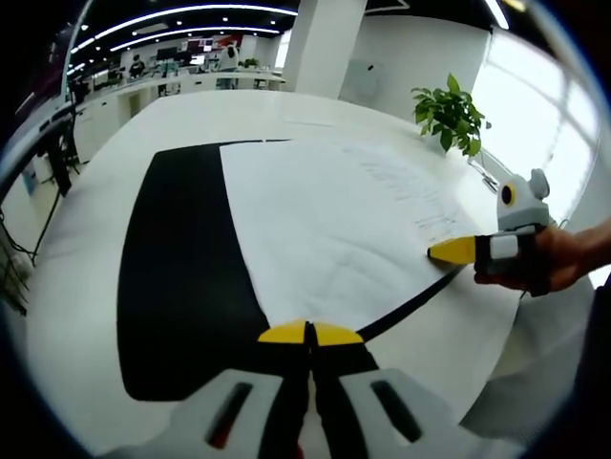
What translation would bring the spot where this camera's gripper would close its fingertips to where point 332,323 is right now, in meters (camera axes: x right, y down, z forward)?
(0.013, 0.005, 0.008)

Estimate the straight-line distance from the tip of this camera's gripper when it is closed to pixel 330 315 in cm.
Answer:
1.7

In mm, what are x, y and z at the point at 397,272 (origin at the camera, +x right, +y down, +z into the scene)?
(80, 38, 163)

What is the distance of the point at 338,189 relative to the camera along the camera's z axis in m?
0.238

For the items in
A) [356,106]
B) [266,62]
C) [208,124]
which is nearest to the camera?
[208,124]

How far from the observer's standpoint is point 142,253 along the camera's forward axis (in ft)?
0.409

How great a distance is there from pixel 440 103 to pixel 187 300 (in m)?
1.036

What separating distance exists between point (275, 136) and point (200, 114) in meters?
0.254

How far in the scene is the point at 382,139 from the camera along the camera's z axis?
51.7 cm

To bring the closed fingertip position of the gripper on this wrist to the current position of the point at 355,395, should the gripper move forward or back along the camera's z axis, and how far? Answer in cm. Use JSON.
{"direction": "back", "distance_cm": 6.9}

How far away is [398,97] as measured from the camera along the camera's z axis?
86.86 inches

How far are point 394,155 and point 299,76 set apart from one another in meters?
2.572

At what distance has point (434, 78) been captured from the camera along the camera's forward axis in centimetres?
165.0

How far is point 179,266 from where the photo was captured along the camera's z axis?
0.129 meters

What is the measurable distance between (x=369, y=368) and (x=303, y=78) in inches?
117.22

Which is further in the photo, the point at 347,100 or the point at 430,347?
the point at 347,100

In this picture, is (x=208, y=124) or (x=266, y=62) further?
(x=266, y=62)

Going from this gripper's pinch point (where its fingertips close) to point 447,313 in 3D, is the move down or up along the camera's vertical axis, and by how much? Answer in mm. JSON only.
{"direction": "down", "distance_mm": 23}

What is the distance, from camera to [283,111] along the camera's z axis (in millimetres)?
503

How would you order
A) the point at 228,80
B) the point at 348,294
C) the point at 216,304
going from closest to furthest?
1. the point at 216,304
2. the point at 348,294
3. the point at 228,80

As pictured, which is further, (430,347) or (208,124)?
(208,124)

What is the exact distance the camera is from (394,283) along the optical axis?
154mm

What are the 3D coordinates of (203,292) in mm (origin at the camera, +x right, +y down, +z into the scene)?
(-72, 43, 121)

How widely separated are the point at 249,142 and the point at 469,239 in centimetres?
33.3

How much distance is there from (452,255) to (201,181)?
280 millimetres

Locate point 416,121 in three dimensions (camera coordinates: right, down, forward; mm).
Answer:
(567, -558, 827)

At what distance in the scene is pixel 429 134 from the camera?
68.2 cm
